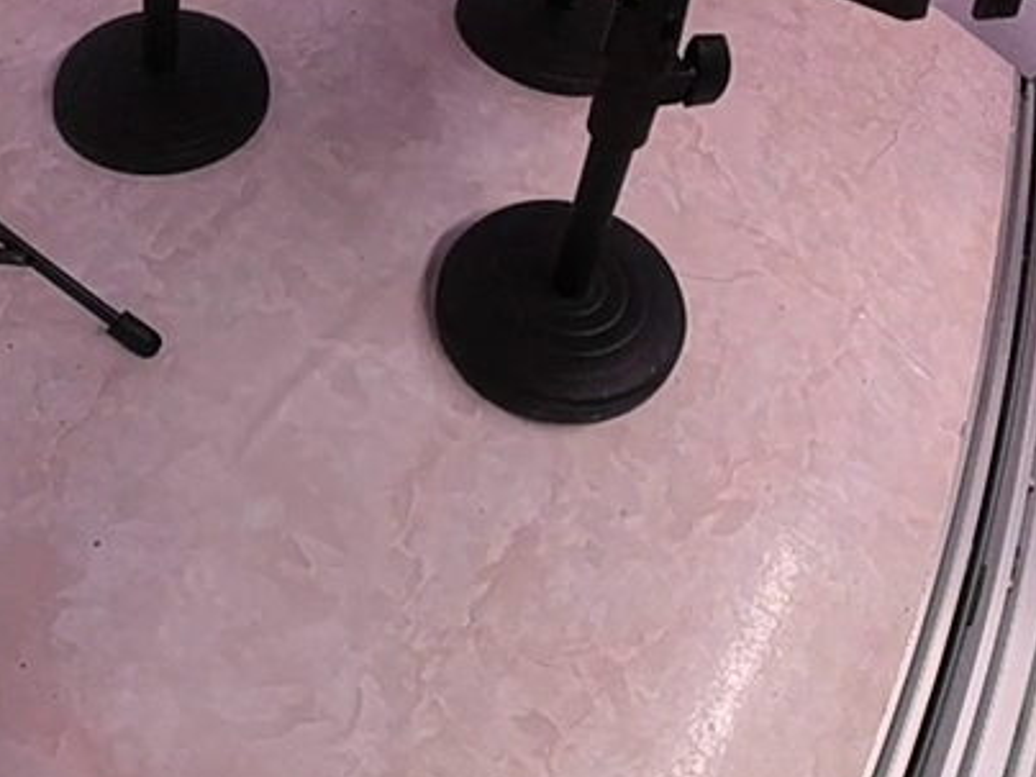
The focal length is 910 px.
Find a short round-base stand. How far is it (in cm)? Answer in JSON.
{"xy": [555, 357], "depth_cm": 38.4}
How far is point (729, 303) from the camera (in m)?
0.440
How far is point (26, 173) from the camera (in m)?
0.390
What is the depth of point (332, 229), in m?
0.409
